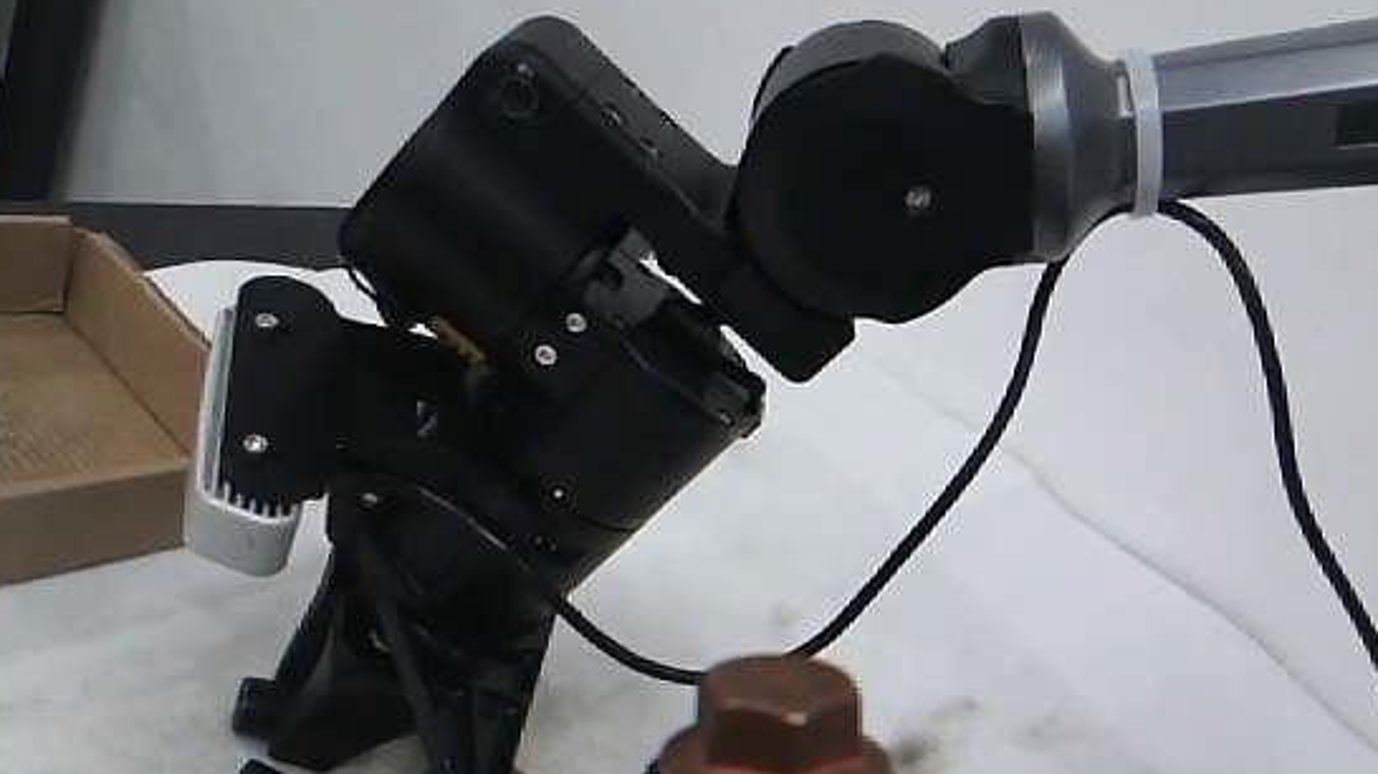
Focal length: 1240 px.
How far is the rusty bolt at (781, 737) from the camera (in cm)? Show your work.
True size ≈ 1.7 cm
Edges: (685, 732), (872, 743)
Size in pixels = sqrt((872 - 685)^2 + (743 - 732)^2) = 187 px
Distance from the camera = focal length * true size / size in pixels = 1240 * 1.7 / 187 = 11.3 cm
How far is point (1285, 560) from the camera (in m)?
0.731
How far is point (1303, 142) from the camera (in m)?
0.297
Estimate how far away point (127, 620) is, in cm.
40.7
